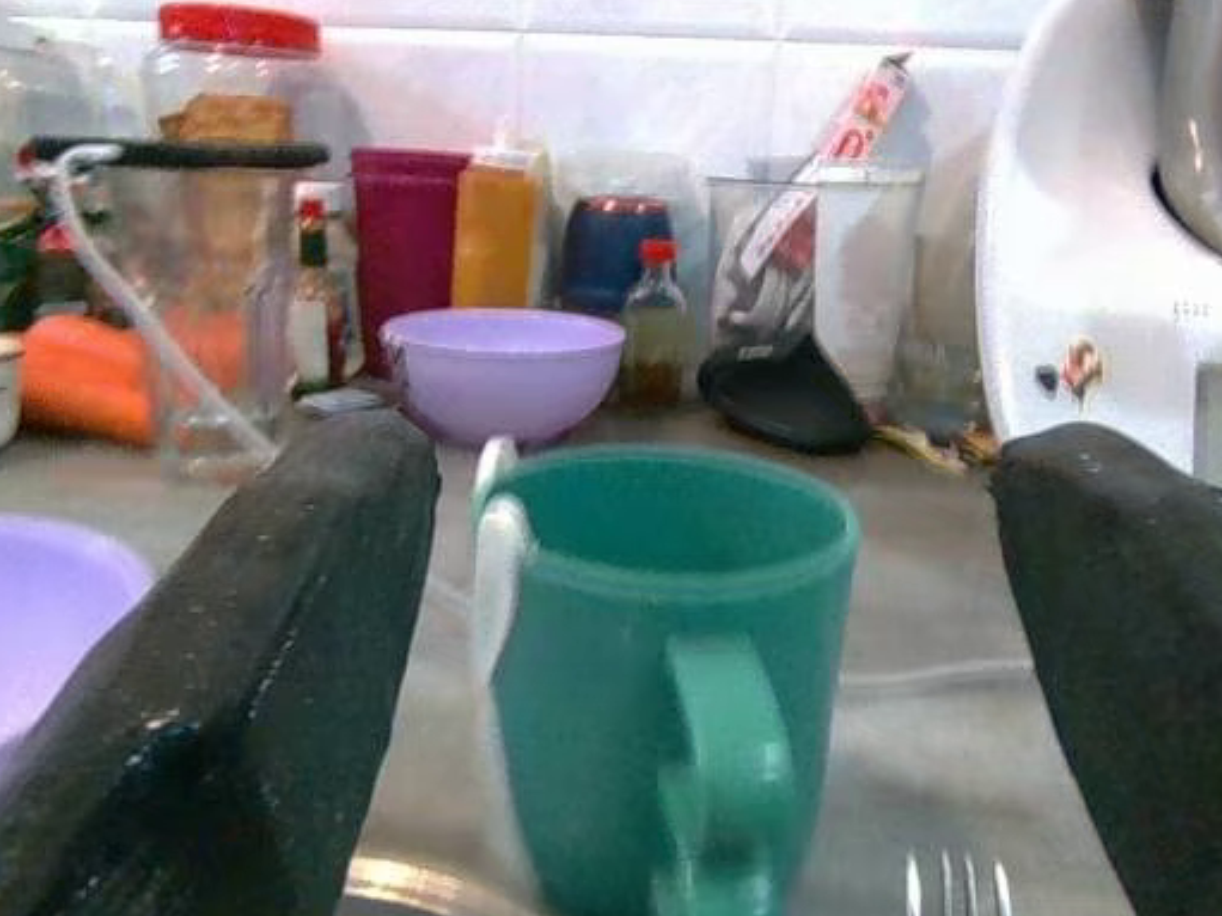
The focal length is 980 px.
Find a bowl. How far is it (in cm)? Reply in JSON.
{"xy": [479, 374], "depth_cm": 53.1}
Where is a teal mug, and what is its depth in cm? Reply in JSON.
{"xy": [661, 608], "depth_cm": 17.4}
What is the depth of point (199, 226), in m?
0.437
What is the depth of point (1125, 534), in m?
0.077
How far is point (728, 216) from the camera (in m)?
0.662
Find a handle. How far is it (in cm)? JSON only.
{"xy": [730, 795], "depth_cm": 15.7}
